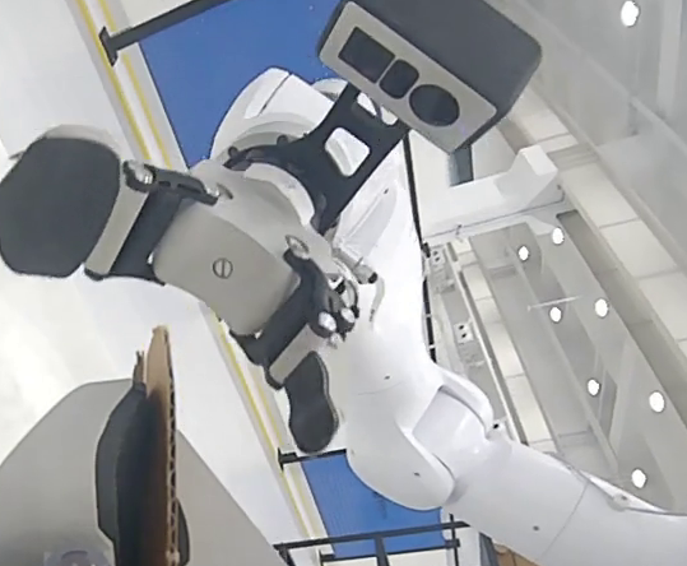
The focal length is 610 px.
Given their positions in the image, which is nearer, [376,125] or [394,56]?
[394,56]

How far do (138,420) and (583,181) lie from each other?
6.860m

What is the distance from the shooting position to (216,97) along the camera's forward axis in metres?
3.046

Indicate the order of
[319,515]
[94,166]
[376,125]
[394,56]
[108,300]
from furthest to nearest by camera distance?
[319,515]
[108,300]
[376,125]
[394,56]
[94,166]

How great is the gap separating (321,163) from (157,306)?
254.0 centimetres

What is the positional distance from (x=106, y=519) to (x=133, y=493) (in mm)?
13

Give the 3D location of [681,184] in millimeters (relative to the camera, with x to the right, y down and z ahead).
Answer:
(2518, -698, 5792)

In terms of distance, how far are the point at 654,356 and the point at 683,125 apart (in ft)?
5.717

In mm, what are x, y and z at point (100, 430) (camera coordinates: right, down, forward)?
(-44, 26, 106)

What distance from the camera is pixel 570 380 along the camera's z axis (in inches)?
249.74

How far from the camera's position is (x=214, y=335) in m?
3.520

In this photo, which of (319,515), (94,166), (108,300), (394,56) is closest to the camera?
(94,166)

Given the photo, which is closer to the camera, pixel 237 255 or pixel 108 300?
pixel 237 255

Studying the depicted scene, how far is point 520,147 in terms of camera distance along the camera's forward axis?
691.2 cm

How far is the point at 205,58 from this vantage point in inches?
115.85

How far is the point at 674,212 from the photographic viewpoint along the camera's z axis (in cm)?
591.4

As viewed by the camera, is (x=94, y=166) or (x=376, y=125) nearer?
(x=94, y=166)

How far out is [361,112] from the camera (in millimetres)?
298

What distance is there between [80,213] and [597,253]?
6.532 meters

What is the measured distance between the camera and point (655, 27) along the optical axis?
5.747 m

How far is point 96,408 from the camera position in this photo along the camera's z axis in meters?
0.111

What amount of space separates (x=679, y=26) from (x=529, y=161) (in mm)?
1498

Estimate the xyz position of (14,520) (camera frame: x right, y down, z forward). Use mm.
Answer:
(-51, 37, 85)
